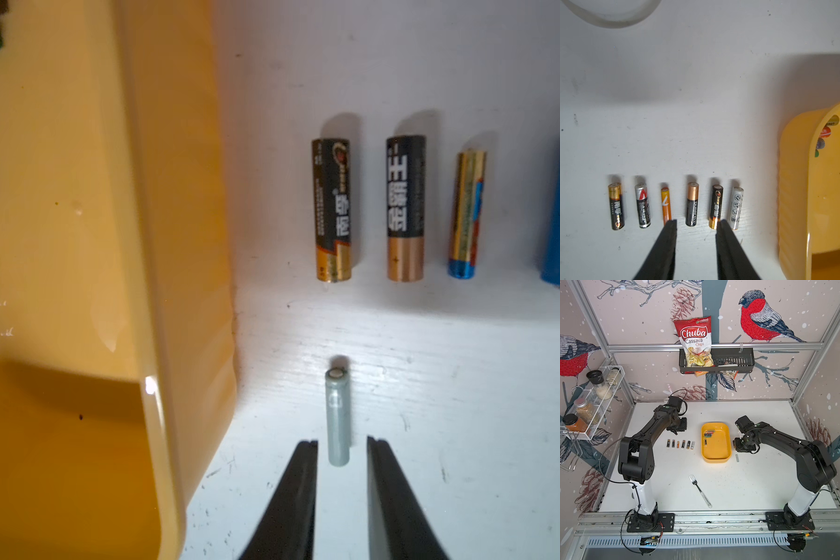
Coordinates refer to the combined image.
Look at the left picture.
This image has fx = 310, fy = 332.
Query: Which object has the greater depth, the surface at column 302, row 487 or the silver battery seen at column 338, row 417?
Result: silver battery seen at column 338, row 417
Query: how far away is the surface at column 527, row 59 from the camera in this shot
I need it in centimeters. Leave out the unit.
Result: 9.0
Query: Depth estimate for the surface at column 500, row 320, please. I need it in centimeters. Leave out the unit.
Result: 11.2
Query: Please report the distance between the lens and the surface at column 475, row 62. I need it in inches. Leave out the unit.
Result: 3.7
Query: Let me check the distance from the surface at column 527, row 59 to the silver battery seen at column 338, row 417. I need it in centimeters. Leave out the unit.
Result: 14.3
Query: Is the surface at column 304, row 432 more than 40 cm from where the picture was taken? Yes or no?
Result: no
